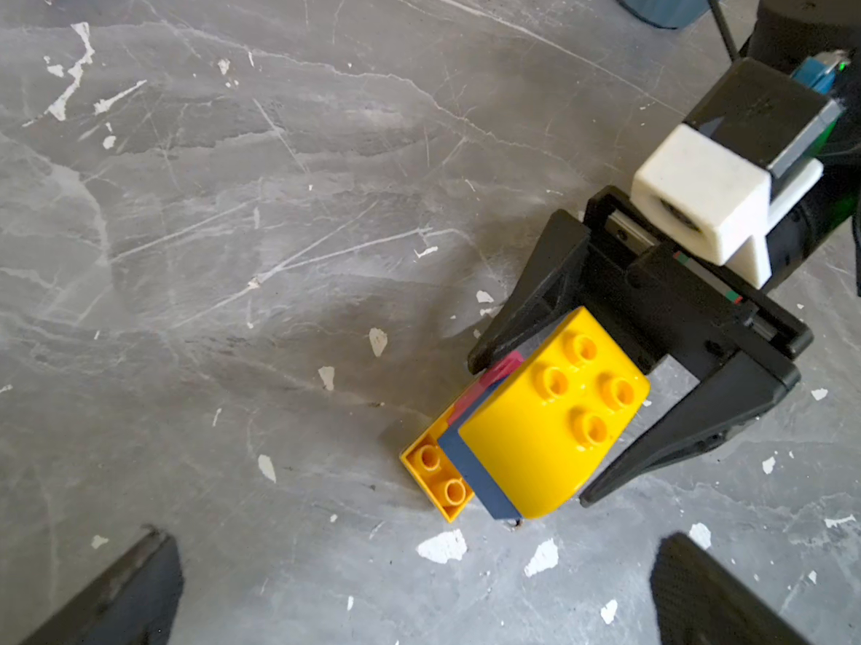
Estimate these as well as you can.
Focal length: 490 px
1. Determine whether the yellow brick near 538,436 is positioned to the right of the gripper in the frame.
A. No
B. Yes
B.
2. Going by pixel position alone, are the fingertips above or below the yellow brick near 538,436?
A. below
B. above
A.
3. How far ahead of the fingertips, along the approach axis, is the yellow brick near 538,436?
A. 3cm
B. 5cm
B.
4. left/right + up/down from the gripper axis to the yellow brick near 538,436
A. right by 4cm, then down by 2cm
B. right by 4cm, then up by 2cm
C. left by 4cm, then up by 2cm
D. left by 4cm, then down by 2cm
A.
